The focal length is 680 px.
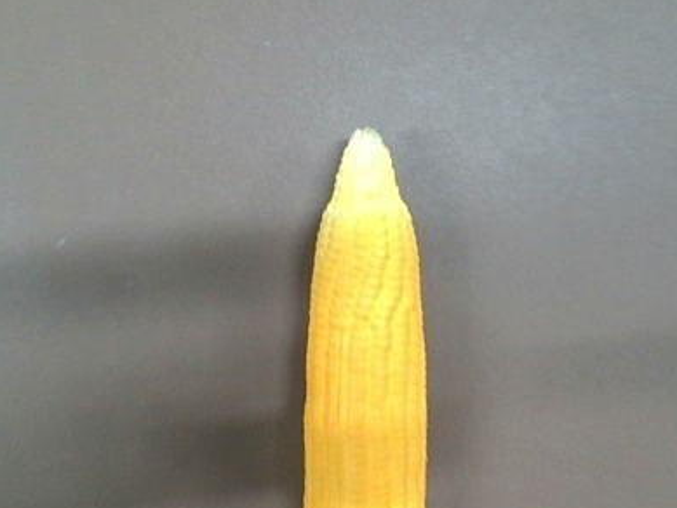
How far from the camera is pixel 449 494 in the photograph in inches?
11.69

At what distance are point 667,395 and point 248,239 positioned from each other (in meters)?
0.197

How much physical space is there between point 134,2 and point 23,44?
0.048 m

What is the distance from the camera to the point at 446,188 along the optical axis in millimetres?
283

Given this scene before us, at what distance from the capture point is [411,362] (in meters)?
0.251

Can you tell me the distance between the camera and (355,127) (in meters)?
0.281

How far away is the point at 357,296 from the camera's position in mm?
244

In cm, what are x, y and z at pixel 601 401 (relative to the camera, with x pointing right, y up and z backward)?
(11.7, -6.5, -29.2)

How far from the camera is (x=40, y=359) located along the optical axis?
11.47 inches

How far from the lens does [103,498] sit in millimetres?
298

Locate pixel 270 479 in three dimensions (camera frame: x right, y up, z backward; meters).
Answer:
(-0.030, -0.100, -0.297)

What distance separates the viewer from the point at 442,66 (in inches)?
10.95

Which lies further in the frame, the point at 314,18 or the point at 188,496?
the point at 188,496

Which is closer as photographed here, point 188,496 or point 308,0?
point 308,0

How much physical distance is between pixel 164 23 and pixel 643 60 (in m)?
0.196

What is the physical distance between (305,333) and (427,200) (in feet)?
0.251

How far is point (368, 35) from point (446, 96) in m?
0.040

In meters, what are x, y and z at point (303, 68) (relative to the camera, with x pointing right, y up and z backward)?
(-0.014, 0.075, -0.279)

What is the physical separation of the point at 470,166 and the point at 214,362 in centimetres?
13.7

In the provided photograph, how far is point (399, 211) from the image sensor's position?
25.3 cm

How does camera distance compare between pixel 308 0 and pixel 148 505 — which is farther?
pixel 148 505
